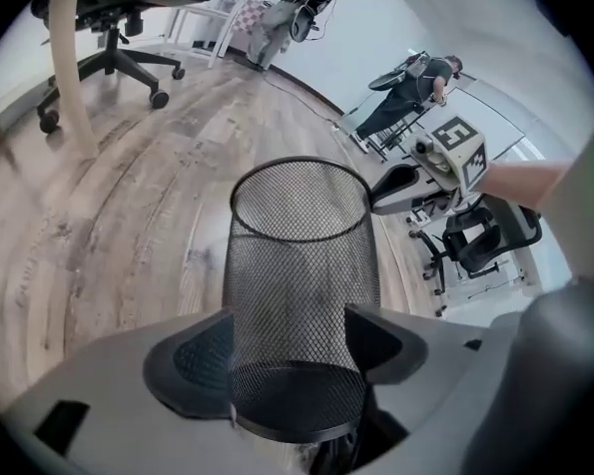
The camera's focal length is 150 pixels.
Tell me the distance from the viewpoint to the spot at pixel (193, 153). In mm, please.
310 millimetres
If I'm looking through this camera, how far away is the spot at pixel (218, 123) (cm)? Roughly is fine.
41 centimetres
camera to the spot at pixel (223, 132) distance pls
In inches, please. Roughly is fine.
16 inches
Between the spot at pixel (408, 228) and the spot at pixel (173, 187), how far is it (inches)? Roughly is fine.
67 inches
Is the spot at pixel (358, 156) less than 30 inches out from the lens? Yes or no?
No
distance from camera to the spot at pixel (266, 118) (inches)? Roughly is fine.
25 inches
